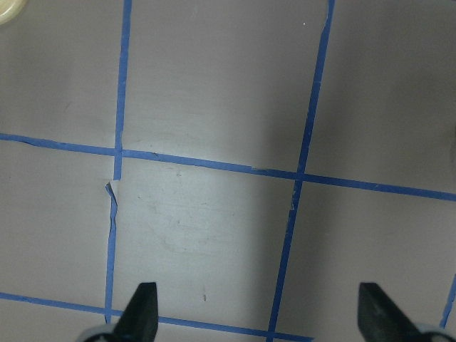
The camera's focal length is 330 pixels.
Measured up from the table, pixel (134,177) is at 0 cm.
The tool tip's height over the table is 28 cm.
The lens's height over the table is 43 cm.
